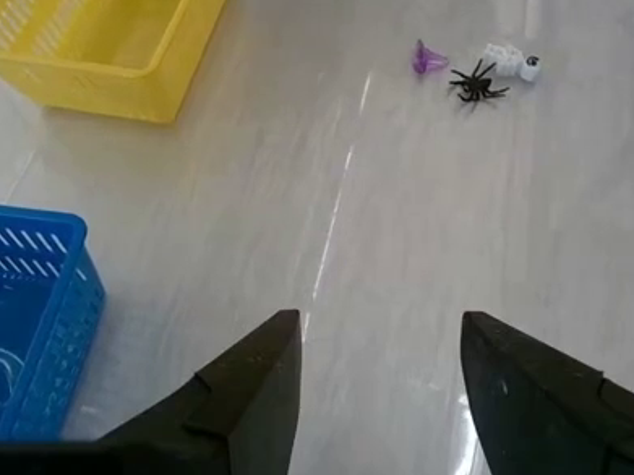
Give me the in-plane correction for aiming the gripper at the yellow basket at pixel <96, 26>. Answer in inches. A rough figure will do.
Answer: left: 7 and up: 3
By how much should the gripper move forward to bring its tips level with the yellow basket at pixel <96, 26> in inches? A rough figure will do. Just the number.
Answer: 11
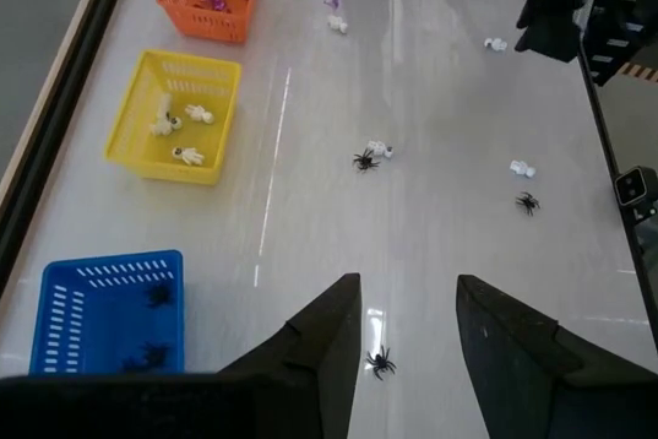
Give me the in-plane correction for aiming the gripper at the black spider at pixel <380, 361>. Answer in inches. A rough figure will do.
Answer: left: 0 and down: 9
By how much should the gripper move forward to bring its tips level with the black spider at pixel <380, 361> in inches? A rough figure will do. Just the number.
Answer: 10
